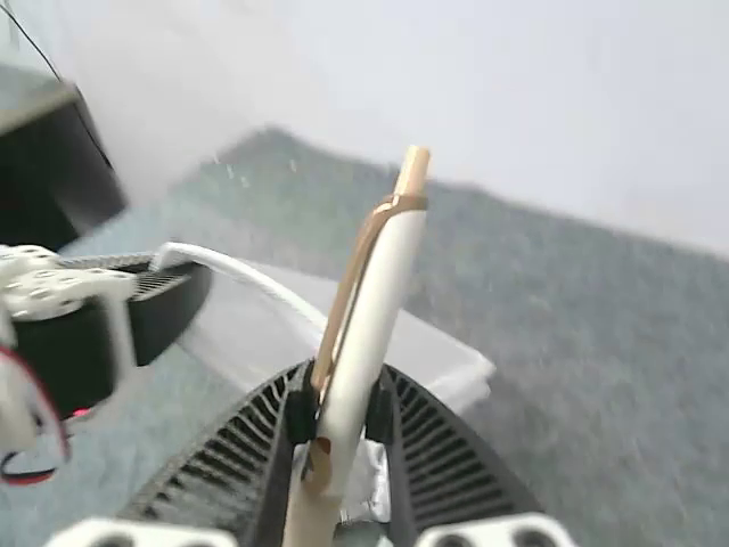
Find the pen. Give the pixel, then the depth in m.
(365, 331), 0.123 meters

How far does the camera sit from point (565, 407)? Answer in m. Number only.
0.410

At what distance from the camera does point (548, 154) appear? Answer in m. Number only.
0.558

